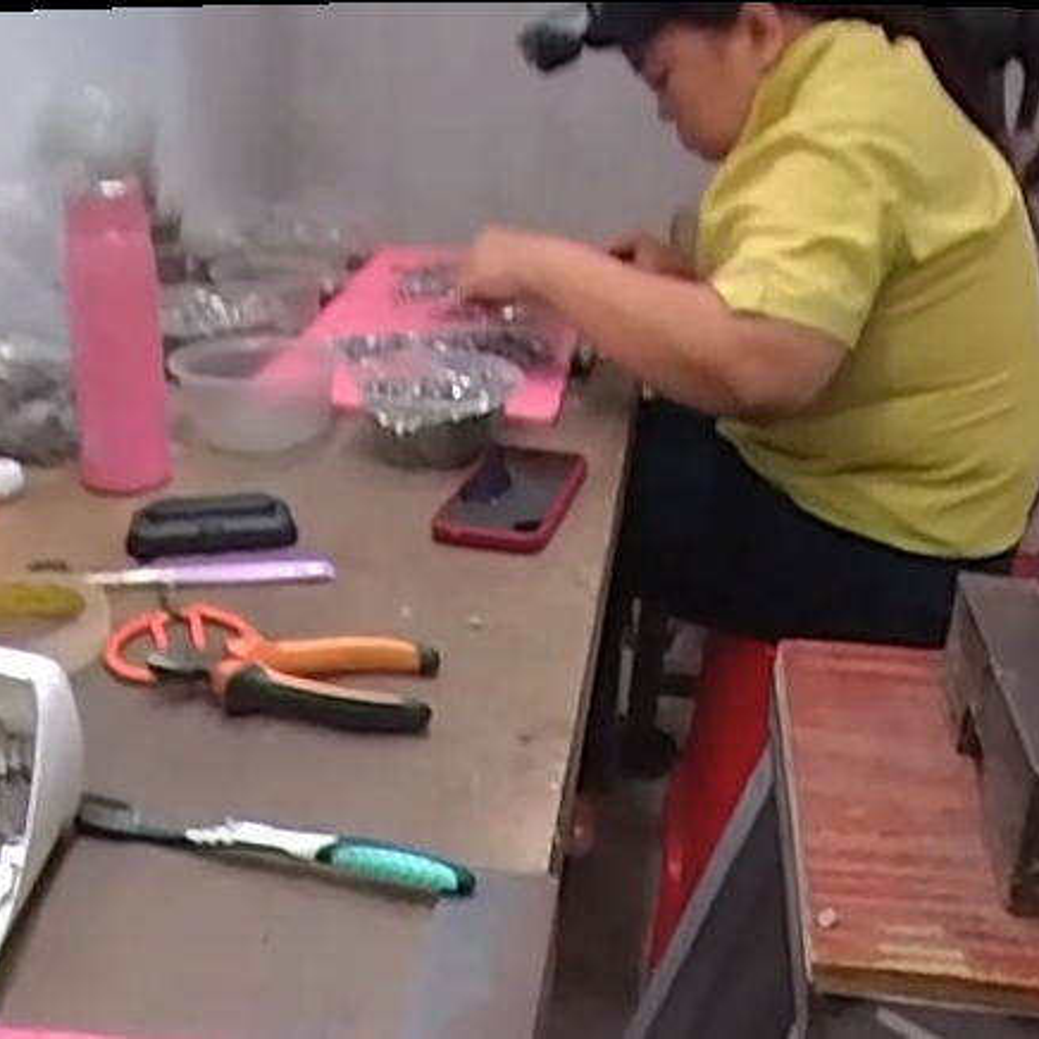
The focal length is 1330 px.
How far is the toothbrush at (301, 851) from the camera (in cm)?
58.7
